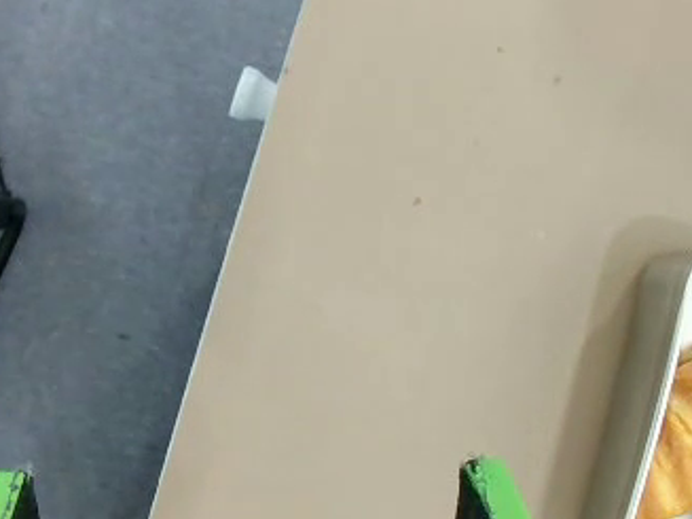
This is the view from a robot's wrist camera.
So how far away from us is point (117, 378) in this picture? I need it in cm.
approximately 117.0 cm
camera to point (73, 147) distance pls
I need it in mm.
approximately 1137 mm
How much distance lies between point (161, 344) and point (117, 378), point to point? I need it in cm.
approximately 9.1 cm
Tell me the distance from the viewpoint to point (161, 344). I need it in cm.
approximately 117.8 cm
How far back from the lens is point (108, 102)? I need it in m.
approximately 1.142 m
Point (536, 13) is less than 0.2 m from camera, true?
nope
